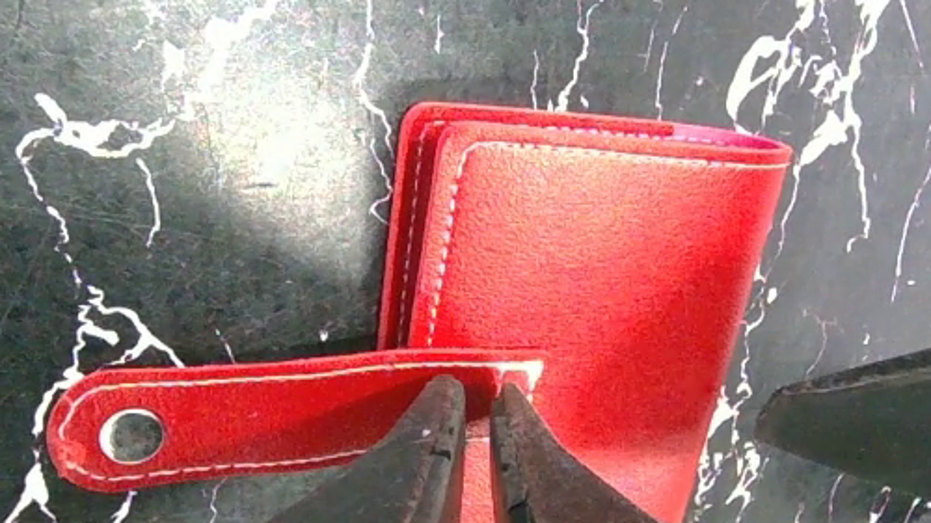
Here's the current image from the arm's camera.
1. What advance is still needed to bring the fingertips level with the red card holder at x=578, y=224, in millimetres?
The remaining forward travel before the fingers are even with the red card holder at x=578, y=224 is 19 millimetres.
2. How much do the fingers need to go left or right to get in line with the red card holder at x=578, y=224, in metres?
Laterally, the red card holder at x=578, y=224 lies away from the gripper tips by 0.019 metres right.
